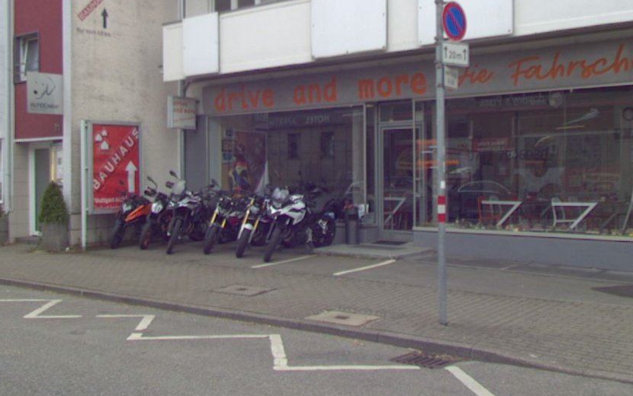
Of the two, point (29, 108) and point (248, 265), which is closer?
point (248, 265)

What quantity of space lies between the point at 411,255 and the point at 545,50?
3.77 m

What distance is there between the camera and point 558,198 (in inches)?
611

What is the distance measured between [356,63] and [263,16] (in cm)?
195

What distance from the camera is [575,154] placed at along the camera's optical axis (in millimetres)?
17294

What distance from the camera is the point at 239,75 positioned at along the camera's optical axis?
15534mm

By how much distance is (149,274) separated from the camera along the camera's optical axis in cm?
1198

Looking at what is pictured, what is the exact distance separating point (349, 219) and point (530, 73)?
413cm

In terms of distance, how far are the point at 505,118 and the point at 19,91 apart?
37.0ft

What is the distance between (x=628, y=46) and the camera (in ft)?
36.1

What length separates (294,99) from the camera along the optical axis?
48.8ft

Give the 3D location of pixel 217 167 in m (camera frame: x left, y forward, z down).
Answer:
(2.23, 16.89, -0.67)

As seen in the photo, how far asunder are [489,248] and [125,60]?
28.4 ft

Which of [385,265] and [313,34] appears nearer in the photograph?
[385,265]

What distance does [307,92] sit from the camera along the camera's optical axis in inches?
580

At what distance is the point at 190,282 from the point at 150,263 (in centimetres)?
243

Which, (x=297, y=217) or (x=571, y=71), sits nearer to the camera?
(x=571, y=71)

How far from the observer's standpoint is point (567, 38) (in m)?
11.2

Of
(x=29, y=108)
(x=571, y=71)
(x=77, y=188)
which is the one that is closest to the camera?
(x=571, y=71)

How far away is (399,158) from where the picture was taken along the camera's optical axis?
22.9 meters

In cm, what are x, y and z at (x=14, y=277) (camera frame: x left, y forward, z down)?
(495, 1226, 127)

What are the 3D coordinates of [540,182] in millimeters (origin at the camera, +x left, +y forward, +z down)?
(-5180, 17822, -363)

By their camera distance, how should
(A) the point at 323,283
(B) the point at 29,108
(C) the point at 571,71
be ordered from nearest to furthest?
1. (A) the point at 323,283
2. (C) the point at 571,71
3. (B) the point at 29,108
